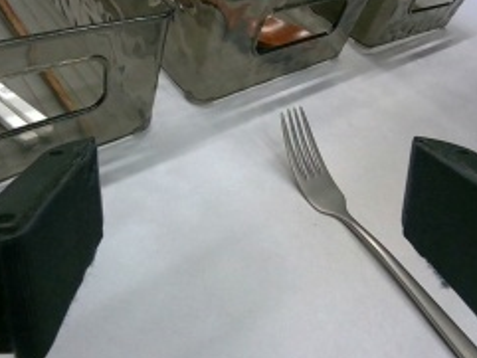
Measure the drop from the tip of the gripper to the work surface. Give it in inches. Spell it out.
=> four inches
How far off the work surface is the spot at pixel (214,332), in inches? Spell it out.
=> zero inches
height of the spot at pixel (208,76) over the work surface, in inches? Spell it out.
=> one inch
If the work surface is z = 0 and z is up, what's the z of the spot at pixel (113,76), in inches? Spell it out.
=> two inches
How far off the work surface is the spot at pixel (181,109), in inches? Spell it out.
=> zero inches
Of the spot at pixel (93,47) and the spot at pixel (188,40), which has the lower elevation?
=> the spot at pixel (188,40)
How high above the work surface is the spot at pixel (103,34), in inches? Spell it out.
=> three inches
